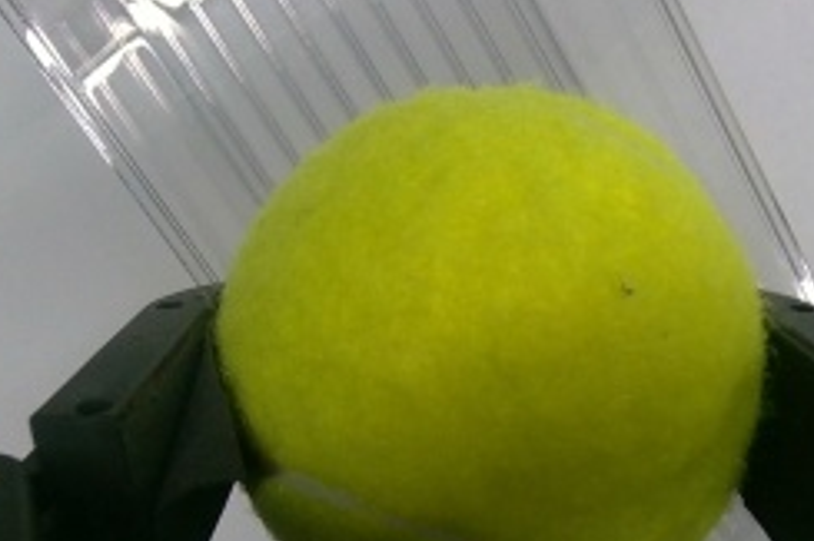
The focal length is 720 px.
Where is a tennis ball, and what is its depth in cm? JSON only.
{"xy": [493, 330], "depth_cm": 7.3}
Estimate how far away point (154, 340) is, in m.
0.088
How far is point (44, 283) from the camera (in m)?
0.202
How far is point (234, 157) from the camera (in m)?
0.194
